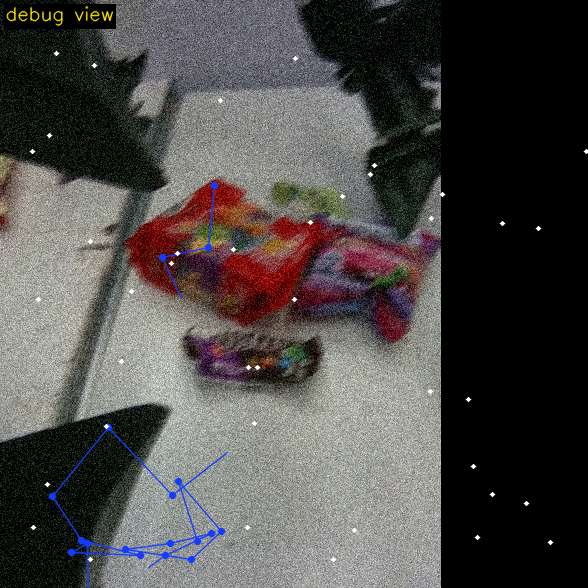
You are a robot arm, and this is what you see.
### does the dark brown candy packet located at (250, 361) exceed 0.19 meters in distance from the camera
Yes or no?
Yes.

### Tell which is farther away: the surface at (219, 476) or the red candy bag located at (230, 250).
The red candy bag located at (230, 250).

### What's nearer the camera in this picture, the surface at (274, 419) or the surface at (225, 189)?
The surface at (274, 419).

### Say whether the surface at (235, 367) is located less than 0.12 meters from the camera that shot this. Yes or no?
No.

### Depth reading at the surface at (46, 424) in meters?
About 0.283 meters.

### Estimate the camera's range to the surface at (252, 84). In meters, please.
About 0.784 meters.

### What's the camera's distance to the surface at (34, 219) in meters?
About 0.482 meters.

